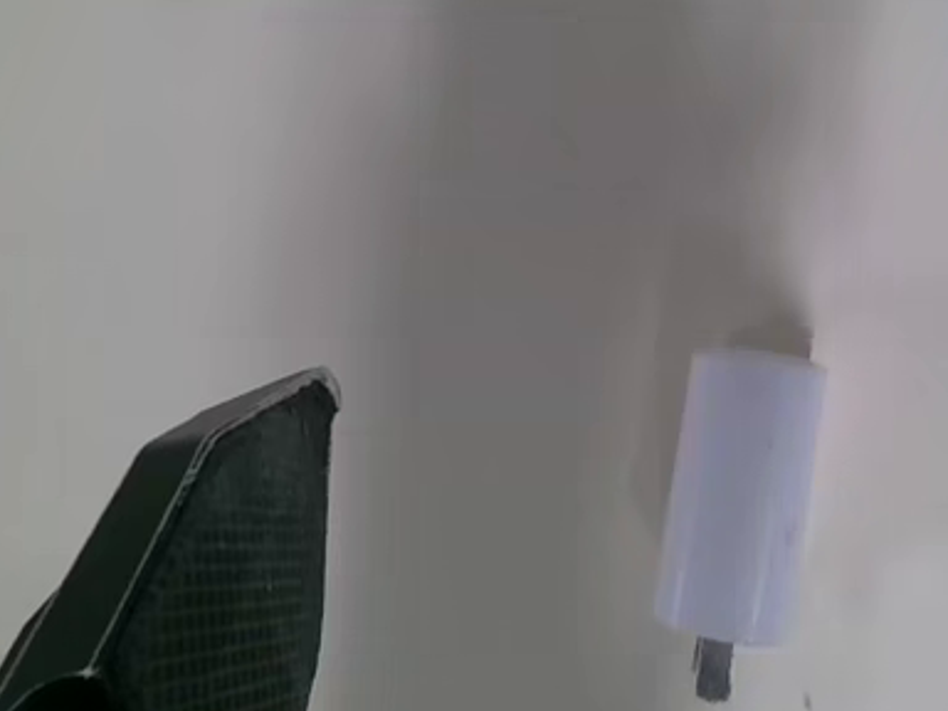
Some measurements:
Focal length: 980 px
Q1. Tell me how far into the scene the charger sits, measured from the camera. Measure in cm. Tell me briefly.
A1. 18.5 cm from the camera.

Q2. Quick question, how long is the charger in cm? Answer in a sentence.
A2. My estimate is 6.6 cm.

Q3. Grasp planning: width of the charger in cm? Answer in a sentence.
A3. I'd put it at 2.5 cm.

